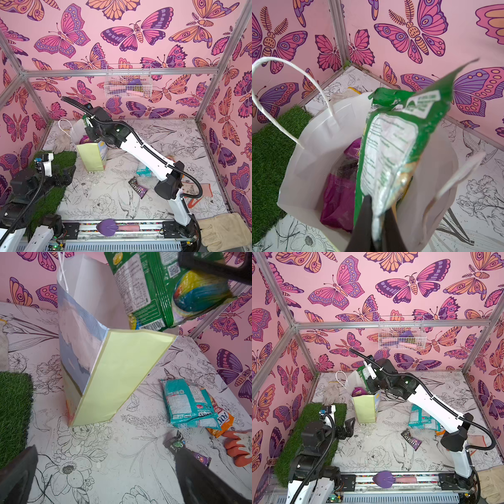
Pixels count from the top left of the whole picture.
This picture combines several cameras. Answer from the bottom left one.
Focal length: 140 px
Projected onto the approach axis, the distance from the fingertips to the green packet at (151, 289) comes to 15 centimetres.
The axial distance from the jaws to the paper bag at (121, 374) is 14 centimetres.
Horizontally, the green packet at (151, 289) is offset from the gripper to the right.
For the fingers to line up with the paper bag at (121, 374), the hand should shift 3 centimetres right.
In the end effector frame, the vertical misalignment between the approach axis and the green packet at (151, 289) is 10 centimetres up.
